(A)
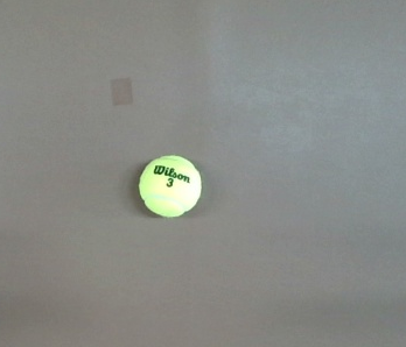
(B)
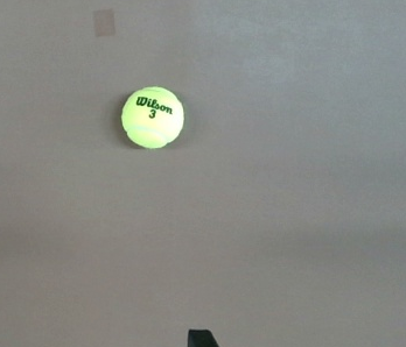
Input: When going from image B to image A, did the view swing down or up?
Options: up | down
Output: up
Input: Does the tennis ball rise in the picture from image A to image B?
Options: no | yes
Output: yes
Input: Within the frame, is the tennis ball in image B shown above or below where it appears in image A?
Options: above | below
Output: above
